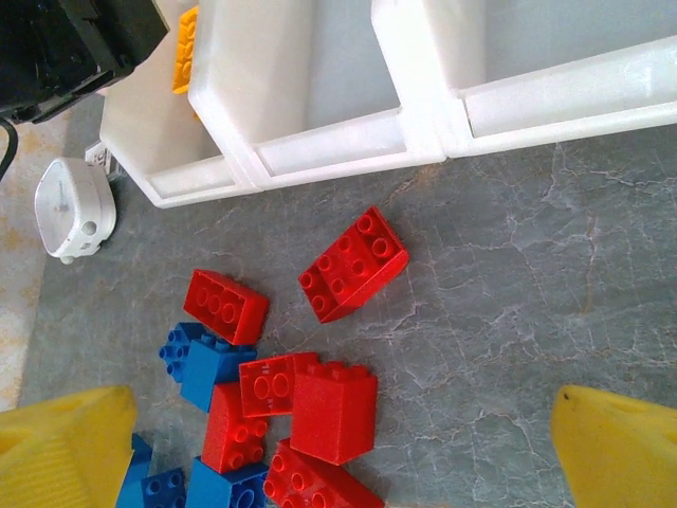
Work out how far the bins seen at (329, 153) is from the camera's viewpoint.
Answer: 21.6 centimetres
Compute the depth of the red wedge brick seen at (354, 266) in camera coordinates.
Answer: 21.5 centimetres
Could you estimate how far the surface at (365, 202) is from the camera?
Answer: 24.4 centimetres
